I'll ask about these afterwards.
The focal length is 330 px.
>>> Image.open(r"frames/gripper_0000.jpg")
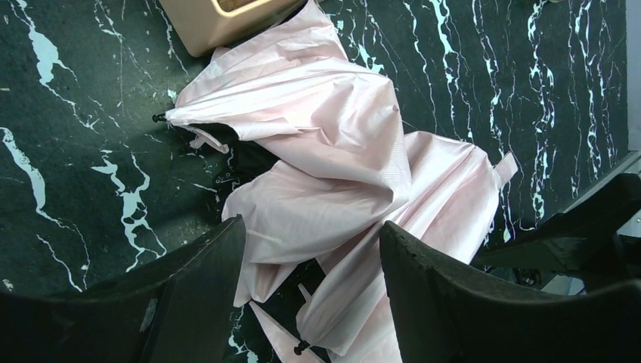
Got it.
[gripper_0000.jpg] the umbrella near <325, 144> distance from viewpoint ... 7.2 inches
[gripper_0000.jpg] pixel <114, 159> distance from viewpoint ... 8.1 inches
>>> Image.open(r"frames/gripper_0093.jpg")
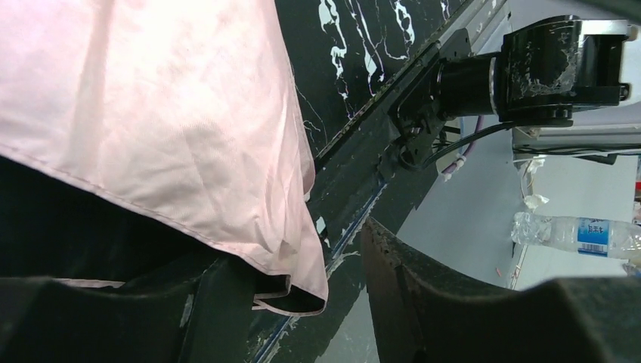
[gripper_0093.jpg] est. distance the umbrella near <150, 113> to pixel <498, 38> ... 22.2 inches
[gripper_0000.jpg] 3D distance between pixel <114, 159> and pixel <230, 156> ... 2.9 inches
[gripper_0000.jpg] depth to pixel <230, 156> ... 9.5 inches
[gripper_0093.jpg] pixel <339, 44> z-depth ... 9.8 inches
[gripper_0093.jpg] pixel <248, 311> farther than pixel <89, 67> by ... 1.0 inches
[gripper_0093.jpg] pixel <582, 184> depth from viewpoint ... 96.1 inches
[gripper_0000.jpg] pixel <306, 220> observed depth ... 5.9 inches
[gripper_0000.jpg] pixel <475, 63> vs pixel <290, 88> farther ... pixel <475, 63>
